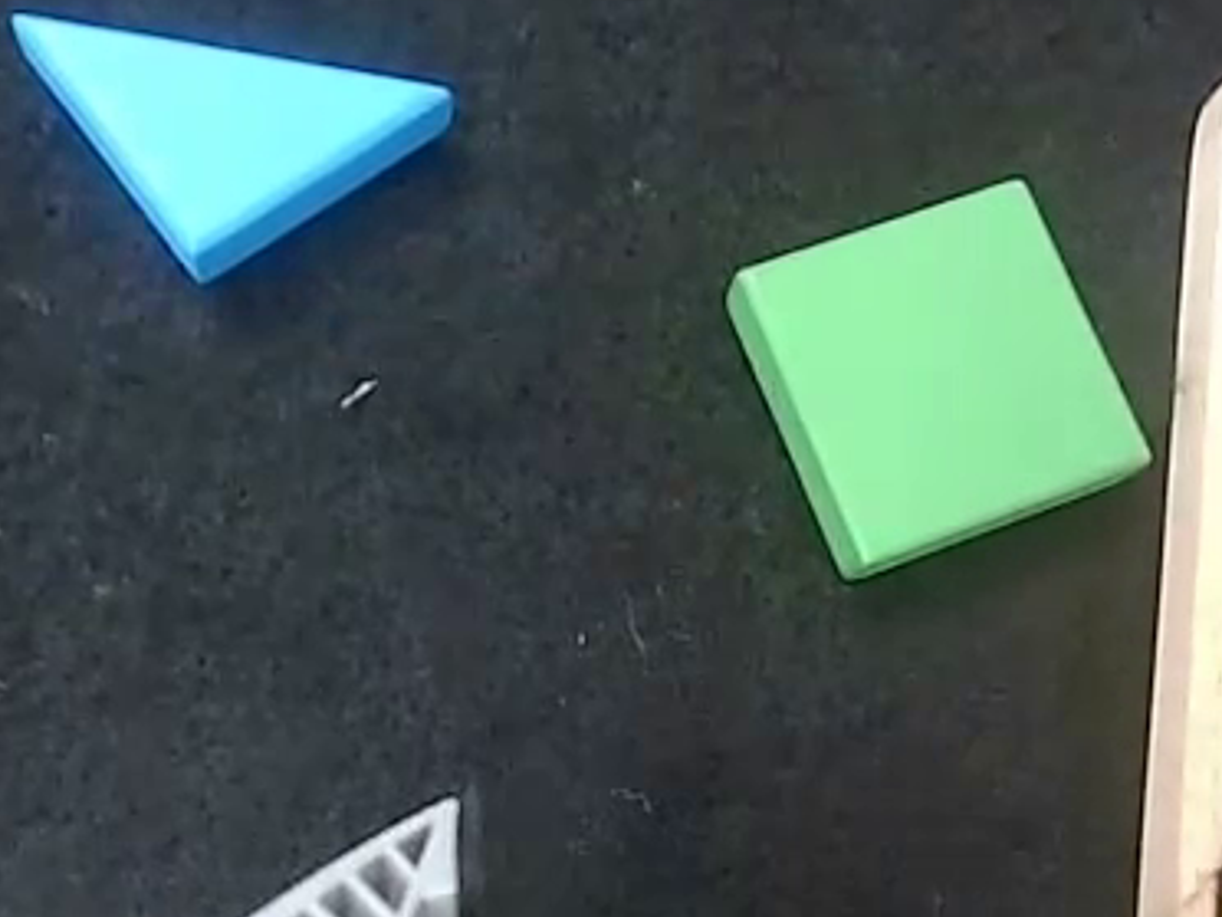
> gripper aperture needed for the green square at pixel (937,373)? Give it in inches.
1.4
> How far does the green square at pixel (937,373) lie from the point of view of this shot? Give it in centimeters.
16.1
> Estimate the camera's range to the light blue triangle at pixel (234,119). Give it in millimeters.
162
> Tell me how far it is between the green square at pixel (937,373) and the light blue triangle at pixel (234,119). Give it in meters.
0.081
